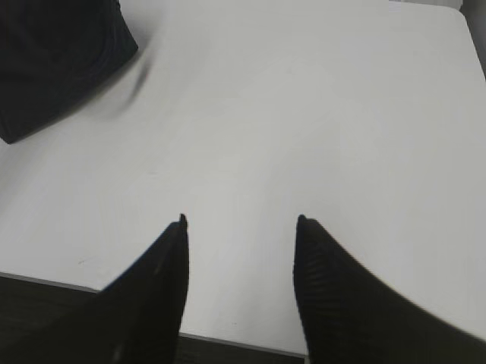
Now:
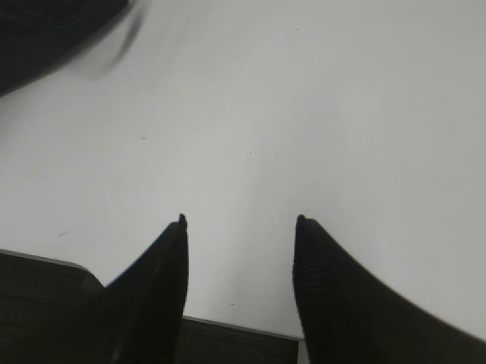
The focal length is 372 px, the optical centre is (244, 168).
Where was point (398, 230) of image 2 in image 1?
[386, 251]
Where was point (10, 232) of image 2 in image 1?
[33, 262]
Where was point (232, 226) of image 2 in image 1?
[235, 251]
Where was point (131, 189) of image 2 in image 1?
[142, 220]
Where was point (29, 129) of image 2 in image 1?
[49, 168]
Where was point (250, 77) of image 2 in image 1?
[247, 115]
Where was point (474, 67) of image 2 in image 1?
[451, 100]
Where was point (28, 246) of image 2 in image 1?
[50, 274]
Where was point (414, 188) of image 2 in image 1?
[400, 212]
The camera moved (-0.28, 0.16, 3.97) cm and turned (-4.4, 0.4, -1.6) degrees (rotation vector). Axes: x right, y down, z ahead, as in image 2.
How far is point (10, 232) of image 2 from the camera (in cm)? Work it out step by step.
Match in image 1: (33, 262)
Lens distortion: small
With the camera's turn undone = (33, 262) rotated by (4.4, -0.4, 1.6) degrees = (31, 227)
Shift in x = 31 − 10 = 21 px
Pixels from centre = 31 − 244 = -213 px
Depth = (focal length × move right − pixels from centre × move ahead) ÷ shift = (372 × (-0.28) − (-213) × 3.97) ÷ 21 = (-104.16 − (-845.61)) ÷ 21 = 741.45 ÷ 21 = 35.3 cm
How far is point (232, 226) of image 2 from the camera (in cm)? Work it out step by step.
Match in image 1: (235, 251)
Lens distortion: small
With the camera's turn undone = (235, 251) rotated by (4.4, -0.4, 1.6) degrees = (231, 221)
Shift in y = 221 − 226 = -5 px, too small to triangulate
Depth by eye ≈ 35.2 cm
